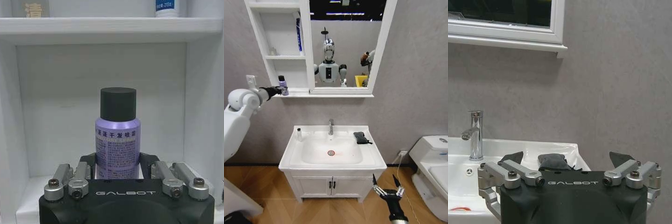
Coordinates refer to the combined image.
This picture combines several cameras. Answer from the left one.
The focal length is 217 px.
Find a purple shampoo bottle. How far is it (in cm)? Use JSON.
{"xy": [117, 146], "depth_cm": 19.4}
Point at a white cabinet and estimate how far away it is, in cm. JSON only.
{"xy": [107, 26], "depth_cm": 23.9}
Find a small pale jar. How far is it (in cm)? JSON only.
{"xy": [33, 2], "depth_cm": 25.5}
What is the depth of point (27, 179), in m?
0.331
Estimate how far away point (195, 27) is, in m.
0.255
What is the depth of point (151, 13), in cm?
33.4
